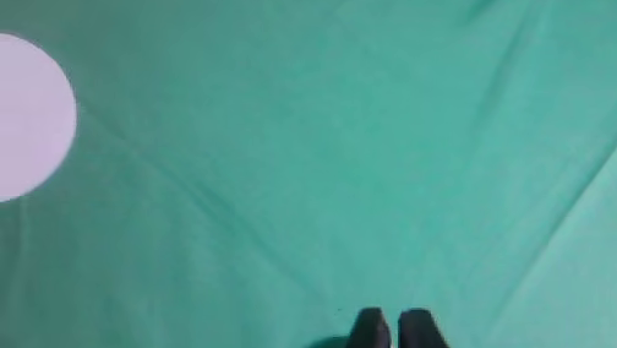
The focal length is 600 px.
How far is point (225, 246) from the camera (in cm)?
41.0
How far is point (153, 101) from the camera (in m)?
0.442
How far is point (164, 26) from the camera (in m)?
0.459
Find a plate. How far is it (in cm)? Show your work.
Pixel: (27, 121)
Edge pixels: (39, 47), (39, 186)
Size in the image = 186 − 47 = 139 px
Real size ≈ 10.4 cm
Depth = focal length × real size / size in the image = 600 × 10.4 / 139 = 44.9 cm
